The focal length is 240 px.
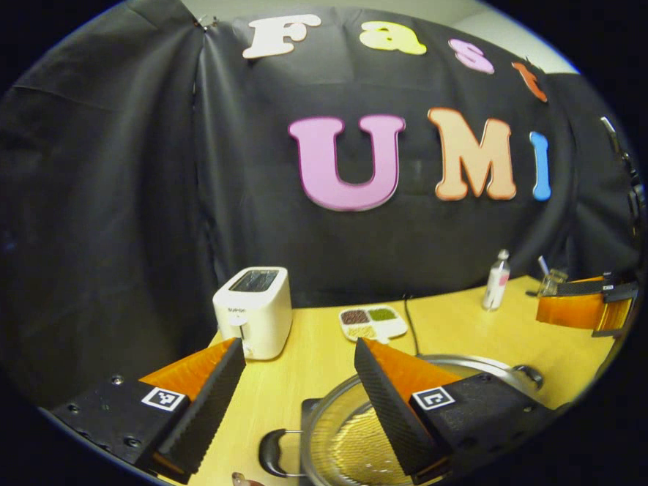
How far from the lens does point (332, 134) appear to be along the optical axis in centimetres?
59.6

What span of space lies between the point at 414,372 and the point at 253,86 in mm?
840

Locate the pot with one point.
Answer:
[344, 442]

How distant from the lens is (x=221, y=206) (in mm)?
636

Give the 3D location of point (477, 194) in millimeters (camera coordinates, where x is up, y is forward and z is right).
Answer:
(163, 586, 464)

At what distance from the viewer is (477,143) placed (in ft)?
1.758

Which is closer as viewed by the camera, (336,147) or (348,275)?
(336,147)

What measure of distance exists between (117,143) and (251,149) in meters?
0.403

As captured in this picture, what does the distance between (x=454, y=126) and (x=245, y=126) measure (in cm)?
63.0

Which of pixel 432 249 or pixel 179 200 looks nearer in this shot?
pixel 179 200

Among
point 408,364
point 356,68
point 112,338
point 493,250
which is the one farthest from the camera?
point 493,250

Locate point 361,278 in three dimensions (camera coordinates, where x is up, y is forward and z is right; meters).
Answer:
(-0.123, 0.708, 0.116)

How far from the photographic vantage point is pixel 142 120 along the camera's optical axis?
1.153 feet

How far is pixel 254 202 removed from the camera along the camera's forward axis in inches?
26.74

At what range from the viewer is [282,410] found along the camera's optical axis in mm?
273

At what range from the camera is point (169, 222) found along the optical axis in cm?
48.6

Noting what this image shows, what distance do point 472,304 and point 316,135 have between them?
0.713 meters

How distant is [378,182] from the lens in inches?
24.32
